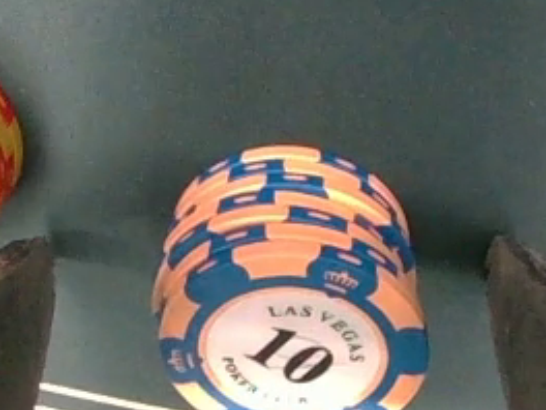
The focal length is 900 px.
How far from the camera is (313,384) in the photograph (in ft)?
0.44

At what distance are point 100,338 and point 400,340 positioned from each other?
6.5 cm

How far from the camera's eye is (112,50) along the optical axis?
0.432 feet

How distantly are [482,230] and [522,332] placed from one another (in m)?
0.02

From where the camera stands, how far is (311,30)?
127 millimetres

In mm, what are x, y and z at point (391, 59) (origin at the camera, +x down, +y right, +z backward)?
(-21, 17, -129)

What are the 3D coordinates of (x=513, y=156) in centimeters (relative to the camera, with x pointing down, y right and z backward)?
(-0.8, 3.7, -13.7)

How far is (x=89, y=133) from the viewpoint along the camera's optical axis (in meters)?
0.14

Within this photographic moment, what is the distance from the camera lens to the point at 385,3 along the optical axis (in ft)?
0.41

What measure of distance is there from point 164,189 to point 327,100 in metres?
0.03

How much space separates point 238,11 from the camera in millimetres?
126

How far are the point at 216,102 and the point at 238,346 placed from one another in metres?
0.04

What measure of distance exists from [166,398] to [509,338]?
2.84 inches

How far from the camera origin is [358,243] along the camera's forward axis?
12.8cm

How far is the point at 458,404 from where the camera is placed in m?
0.17

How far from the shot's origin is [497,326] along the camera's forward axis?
14.7 cm

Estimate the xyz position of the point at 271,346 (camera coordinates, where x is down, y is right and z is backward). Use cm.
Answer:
(2.0, 0.0, -13.1)

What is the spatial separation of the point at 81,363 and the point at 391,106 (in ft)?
0.27
